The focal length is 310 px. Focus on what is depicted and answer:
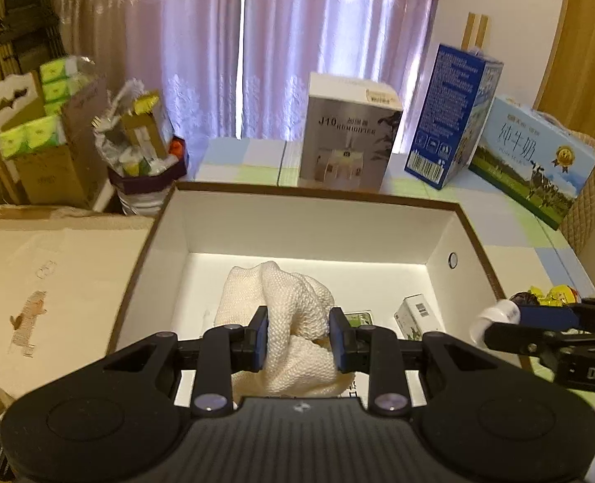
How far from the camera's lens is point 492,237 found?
488 mm

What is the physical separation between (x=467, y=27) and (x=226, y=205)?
1056mm

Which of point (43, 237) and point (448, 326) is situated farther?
point (43, 237)

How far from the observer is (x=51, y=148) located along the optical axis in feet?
2.230

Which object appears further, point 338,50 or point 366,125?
point 338,50

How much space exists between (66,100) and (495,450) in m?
1.073

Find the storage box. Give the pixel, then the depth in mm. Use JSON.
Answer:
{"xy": [310, 241], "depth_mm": 384}

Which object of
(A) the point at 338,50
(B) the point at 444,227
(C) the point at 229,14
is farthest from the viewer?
(A) the point at 338,50

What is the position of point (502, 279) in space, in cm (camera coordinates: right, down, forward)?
(33.1, 6.3, 41.6)

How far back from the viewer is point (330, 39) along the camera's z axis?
1174mm

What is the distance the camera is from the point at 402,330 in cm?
34.4

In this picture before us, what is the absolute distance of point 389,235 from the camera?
0.377m

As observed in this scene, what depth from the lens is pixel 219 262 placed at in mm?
392

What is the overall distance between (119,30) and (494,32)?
5.145 feet

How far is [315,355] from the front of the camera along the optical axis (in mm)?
130

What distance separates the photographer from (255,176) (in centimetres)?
53.6

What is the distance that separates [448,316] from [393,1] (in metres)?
1.332

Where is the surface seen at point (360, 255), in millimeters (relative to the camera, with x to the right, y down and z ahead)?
(83, 19, 403)
